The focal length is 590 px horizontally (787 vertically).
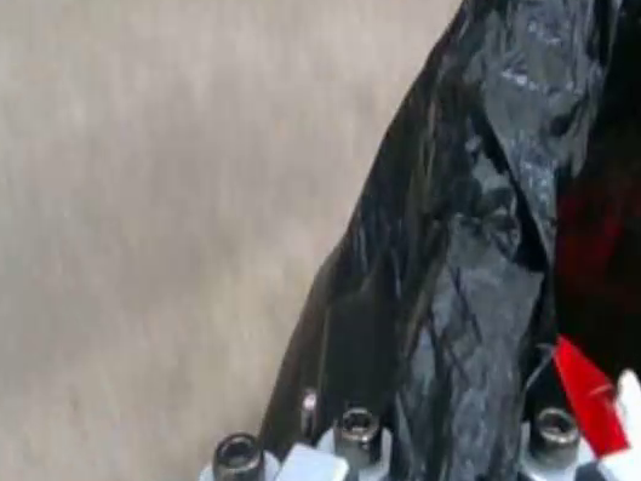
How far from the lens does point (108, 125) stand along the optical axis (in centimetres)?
36.9

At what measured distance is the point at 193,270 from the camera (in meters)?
0.361

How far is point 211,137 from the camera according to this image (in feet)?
1.305

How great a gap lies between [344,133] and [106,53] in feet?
0.547

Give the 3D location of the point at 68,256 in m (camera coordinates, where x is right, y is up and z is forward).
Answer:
(-0.137, -0.007, 0.334)

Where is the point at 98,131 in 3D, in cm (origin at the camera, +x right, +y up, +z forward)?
(-13.1, 4.8, 36.6)

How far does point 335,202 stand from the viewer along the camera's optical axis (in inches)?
16.66

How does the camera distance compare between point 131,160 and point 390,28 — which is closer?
point 131,160

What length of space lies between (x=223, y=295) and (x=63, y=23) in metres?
0.158

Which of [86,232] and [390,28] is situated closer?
[86,232]

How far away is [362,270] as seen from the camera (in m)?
0.127

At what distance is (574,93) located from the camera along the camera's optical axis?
12.0 cm

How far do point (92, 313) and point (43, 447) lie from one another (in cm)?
5.8

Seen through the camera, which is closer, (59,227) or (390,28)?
(59,227)

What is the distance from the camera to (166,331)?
0.343 meters

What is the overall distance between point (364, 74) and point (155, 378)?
250mm

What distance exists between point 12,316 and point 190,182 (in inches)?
4.59

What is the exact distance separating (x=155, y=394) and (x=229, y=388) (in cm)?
4.2

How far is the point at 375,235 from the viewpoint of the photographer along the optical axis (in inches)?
5.09

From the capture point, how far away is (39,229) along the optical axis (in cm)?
33.2

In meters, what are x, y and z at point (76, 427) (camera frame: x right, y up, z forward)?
(-0.123, -0.072, 0.307)
